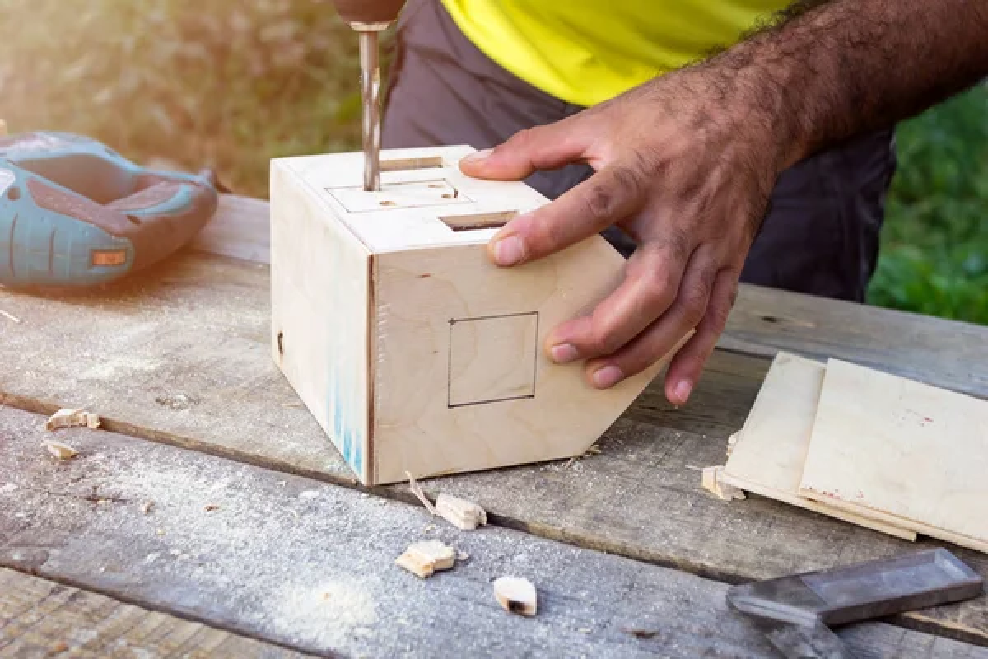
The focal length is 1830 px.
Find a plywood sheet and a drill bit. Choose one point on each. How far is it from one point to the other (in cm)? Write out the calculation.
Plywood sheet: at (786, 440), depth: about 95.5 cm
Drill bit: at (371, 101), depth: about 96.2 cm
Offset in the image plane: about 28.0 cm
Depth offset = 96.2 - 95.5 = 0.7 cm
Total distance = sqrt(offset in the image plane^2 + depth offset^2) = sqrt(28.0^2 + 0.7^2) = 28.0 cm
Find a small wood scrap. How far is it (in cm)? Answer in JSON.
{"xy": [450, 508], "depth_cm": 89.3}
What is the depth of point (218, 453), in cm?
93.5
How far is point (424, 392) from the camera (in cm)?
92.0
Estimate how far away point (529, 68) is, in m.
1.260
